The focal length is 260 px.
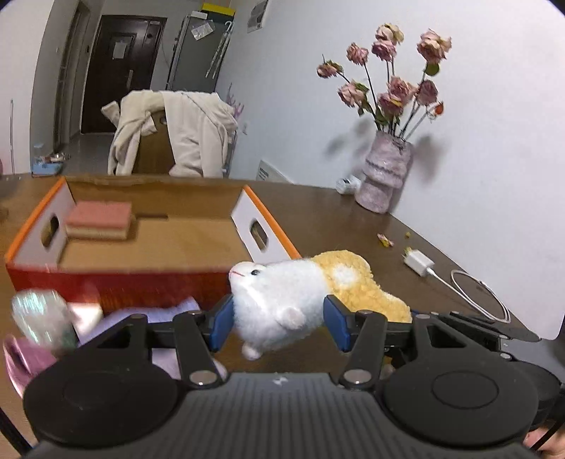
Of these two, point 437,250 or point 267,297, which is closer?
point 267,297

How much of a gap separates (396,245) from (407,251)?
3.6cm

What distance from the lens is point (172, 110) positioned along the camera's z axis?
3.063 ft

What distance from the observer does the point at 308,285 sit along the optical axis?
0.162 metres

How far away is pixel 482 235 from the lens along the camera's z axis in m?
0.545

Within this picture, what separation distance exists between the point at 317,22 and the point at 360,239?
1244 mm

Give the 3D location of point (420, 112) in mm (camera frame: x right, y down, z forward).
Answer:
(423, -379, 666)

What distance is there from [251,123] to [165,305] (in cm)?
173.0

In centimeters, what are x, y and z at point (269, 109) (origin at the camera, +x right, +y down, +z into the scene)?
(-8.0, -79.1, 151.3)

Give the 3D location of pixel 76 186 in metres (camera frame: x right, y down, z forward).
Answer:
(-0.333, -0.080, 0.325)

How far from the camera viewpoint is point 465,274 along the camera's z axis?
0.559 m

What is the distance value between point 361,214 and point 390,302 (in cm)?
56.8

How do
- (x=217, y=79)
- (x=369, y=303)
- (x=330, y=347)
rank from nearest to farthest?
(x=369, y=303) < (x=330, y=347) < (x=217, y=79)

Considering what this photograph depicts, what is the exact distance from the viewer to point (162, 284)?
231 mm

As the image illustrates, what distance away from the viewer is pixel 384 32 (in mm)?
494

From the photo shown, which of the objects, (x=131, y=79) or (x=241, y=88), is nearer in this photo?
(x=241, y=88)

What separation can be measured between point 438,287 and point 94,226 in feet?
2.033

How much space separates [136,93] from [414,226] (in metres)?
1.158

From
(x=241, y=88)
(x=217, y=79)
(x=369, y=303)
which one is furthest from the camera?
(x=217, y=79)

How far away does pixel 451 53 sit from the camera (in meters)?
0.527

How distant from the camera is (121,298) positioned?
0.724 ft

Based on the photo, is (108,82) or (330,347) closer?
(330,347)

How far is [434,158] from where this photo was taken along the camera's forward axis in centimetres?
66.0
